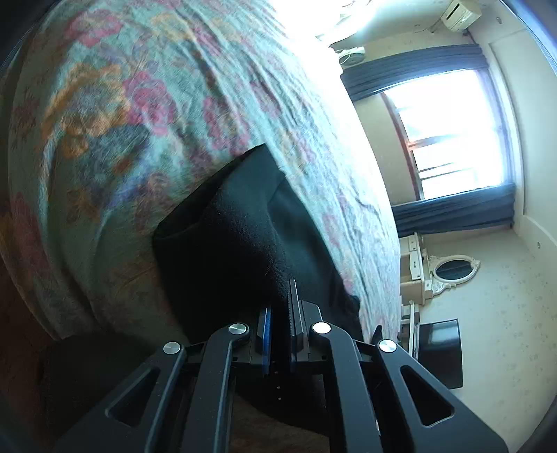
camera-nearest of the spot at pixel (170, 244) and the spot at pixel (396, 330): the spot at pixel (170, 244)
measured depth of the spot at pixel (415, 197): 111 in
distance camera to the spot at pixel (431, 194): 108 in
